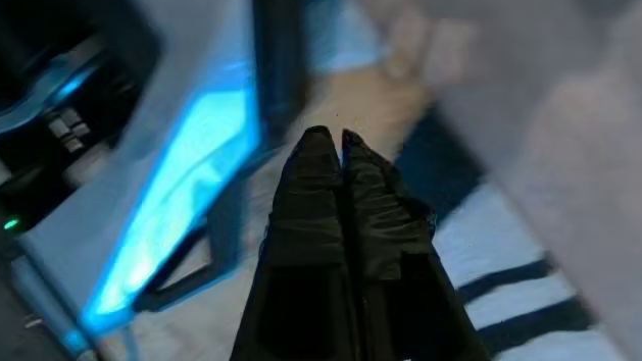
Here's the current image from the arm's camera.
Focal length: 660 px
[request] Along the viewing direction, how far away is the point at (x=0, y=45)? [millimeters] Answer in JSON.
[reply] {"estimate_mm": 546}
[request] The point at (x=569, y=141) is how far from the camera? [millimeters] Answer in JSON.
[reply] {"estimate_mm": 621}
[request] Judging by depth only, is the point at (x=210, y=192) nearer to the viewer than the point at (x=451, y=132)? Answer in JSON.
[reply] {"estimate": true}
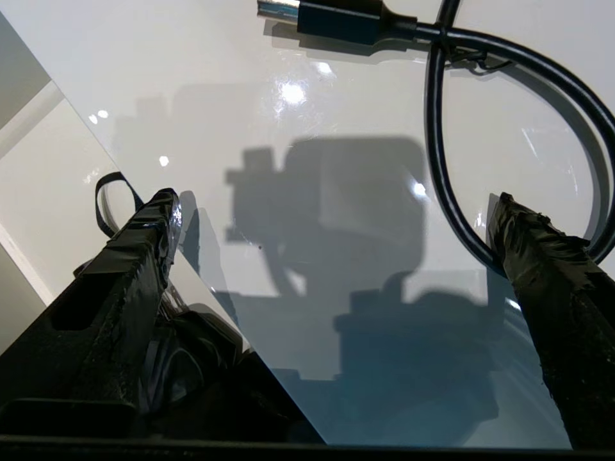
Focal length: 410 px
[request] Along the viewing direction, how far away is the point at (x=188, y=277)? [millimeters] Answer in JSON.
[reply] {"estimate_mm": 273}
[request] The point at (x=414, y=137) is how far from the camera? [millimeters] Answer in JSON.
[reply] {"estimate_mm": 134}
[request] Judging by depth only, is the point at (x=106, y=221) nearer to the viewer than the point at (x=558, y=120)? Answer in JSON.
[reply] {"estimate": false}
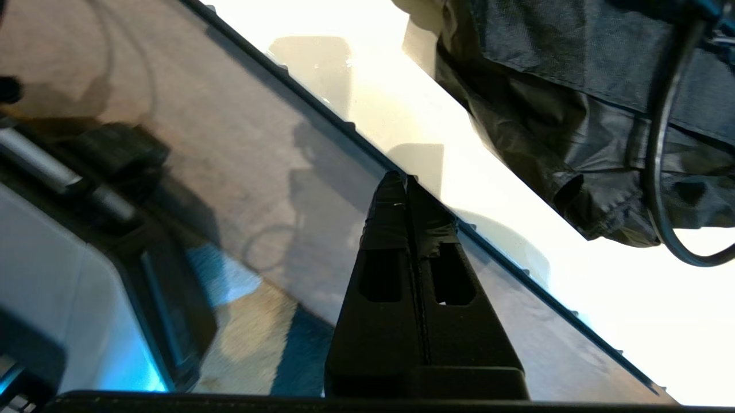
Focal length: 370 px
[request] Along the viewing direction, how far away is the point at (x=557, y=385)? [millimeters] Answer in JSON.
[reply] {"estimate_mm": 620}
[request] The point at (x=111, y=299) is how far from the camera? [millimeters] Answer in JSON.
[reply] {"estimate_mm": 293}
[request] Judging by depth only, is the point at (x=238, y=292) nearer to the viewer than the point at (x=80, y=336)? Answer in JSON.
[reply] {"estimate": false}
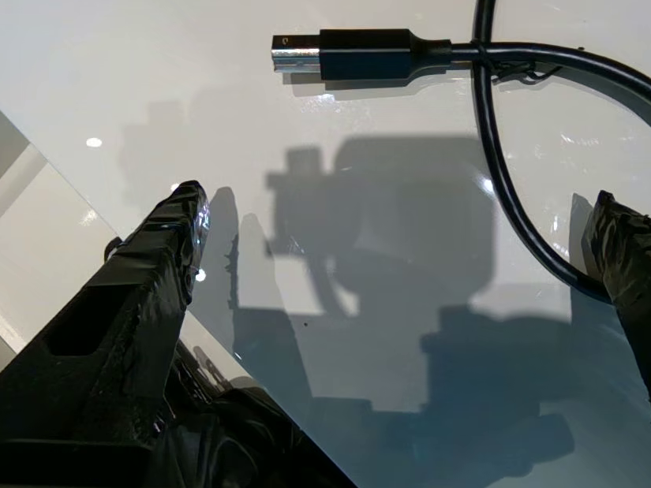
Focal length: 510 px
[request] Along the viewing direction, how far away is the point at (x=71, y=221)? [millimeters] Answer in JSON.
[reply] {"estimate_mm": 304}
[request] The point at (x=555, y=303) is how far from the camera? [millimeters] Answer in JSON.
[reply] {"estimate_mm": 137}
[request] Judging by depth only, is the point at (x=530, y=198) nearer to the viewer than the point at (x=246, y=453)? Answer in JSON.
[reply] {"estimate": true}
